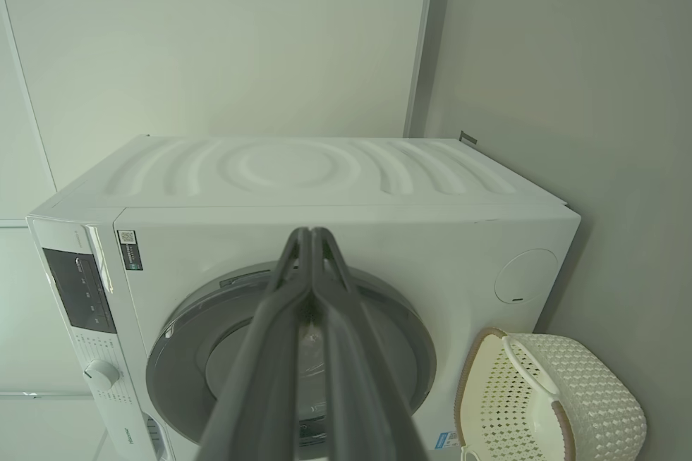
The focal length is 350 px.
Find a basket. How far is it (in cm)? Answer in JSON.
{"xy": [563, 402], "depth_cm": 42.4}
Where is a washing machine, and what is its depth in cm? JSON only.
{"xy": [162, 230], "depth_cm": 45.2}
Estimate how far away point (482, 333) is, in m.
0.58
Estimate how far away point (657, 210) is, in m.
0.43
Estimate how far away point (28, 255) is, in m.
1.23
